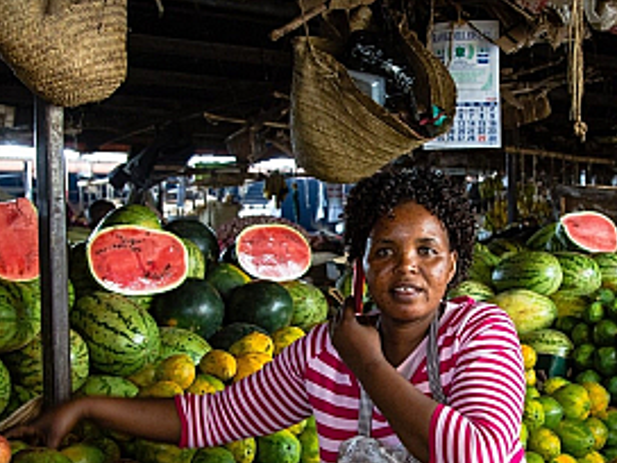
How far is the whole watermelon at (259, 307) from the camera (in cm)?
427.7
